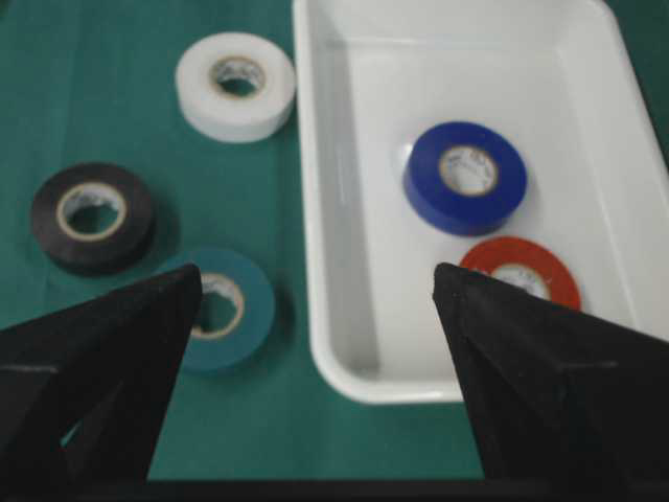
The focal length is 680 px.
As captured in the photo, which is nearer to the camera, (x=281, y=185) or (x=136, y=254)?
(x=136, y=254)

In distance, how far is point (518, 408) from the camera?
0.123 metres

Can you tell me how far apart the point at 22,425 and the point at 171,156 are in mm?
357

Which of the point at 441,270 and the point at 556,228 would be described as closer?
the point at 441,270

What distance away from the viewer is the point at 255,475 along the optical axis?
0.341 metres

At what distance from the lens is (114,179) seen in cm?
38.9

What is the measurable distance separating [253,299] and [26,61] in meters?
0.228

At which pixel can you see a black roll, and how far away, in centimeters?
[94, 217], 39.5 centimeters

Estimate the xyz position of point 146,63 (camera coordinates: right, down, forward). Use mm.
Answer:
(-121, -131, 451)

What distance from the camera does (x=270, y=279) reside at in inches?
15.41

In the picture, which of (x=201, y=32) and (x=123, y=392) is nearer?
(x=123, y=392)

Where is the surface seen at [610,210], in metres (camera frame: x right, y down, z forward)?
(0.182, -0.032, 0.439)

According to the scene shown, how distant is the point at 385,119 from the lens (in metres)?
0.453

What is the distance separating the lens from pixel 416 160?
1.368 feet

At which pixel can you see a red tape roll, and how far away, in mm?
(518, 272), 391 mm

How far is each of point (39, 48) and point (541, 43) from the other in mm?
351

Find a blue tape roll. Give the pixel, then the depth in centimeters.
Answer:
(465,176), 42.8 centimeters

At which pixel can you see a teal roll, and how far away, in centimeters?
(218, 310), 37.9 centimeters

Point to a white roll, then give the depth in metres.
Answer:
(236, 85), 0.453 metres

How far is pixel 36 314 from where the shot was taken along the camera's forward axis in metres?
0.366

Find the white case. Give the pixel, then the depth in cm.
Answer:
(356, 187), 42.6 cm

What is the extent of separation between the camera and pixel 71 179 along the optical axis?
38.5cm
